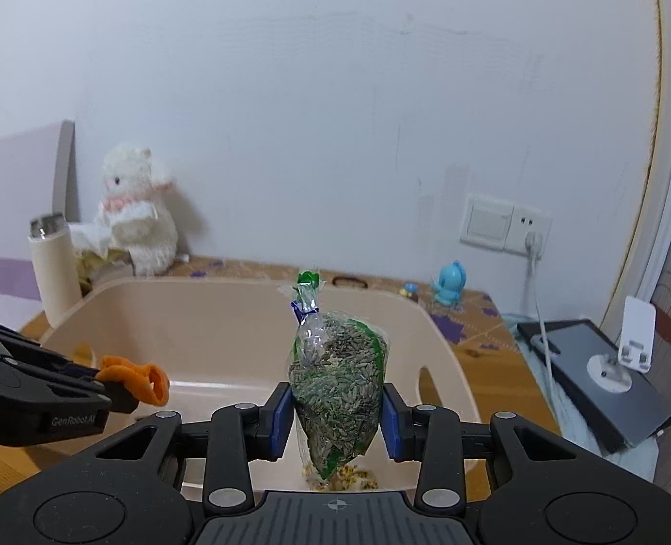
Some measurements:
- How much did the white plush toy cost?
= Can't tell from the photo.
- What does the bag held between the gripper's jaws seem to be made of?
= It seems to be made of clear plastic.
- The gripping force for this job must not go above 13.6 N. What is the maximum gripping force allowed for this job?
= The maximum gripping force allowed is 13.6 N.
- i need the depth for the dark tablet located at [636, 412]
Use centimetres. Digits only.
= 39.2
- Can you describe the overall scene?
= A black gripper with blue pads holds a clear bag of dried greenish plant material in front of a large cream tub on a table. Part of another black gripper is at the left, near something orange and fuzzy. Behind them are a white plush toy, a pale bottle, a small blue figure and a wall with a switch and socket.
